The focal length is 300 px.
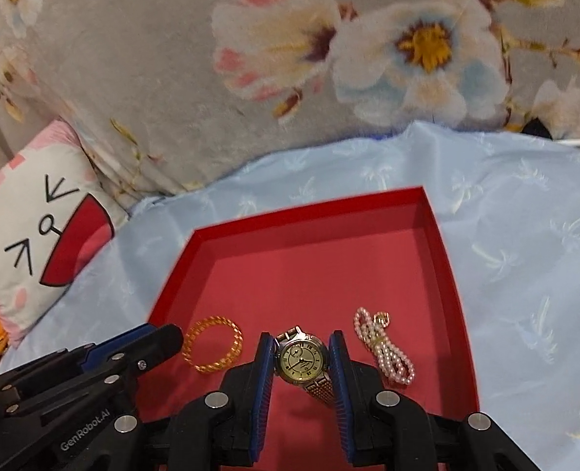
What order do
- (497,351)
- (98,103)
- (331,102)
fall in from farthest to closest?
1. (98,103)
2. (331,102)
3. (497,351)

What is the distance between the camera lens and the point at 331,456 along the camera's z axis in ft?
0.486

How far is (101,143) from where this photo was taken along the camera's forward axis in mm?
490

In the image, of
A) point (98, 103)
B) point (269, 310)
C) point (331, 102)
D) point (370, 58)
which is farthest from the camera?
point (98, 103)

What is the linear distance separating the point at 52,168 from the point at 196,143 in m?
0.308

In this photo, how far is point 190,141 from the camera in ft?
1.495

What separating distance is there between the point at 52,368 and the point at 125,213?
0.489 meters

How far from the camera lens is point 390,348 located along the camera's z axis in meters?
0.184

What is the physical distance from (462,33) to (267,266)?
346mm

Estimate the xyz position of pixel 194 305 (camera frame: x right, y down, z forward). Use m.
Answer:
(-0.099, 0.070, 0.293)

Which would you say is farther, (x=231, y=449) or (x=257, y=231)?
(x=257, y=231)

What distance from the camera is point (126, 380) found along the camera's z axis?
0.093 meters

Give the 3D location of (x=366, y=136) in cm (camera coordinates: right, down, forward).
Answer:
(10.5, -14.0, 39.8)

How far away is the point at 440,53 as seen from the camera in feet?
0.897

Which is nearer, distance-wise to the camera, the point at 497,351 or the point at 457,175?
the point at 497,351

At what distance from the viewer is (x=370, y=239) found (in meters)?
0.285

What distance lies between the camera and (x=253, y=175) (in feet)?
1.480

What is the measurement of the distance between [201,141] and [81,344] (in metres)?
0.350

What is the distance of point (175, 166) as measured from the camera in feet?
1.634

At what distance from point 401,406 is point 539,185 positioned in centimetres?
29.3

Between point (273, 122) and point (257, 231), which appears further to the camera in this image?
point (273, 122)

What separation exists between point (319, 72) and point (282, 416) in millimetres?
366

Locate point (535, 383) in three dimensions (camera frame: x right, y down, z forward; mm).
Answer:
(161, 91, 130)
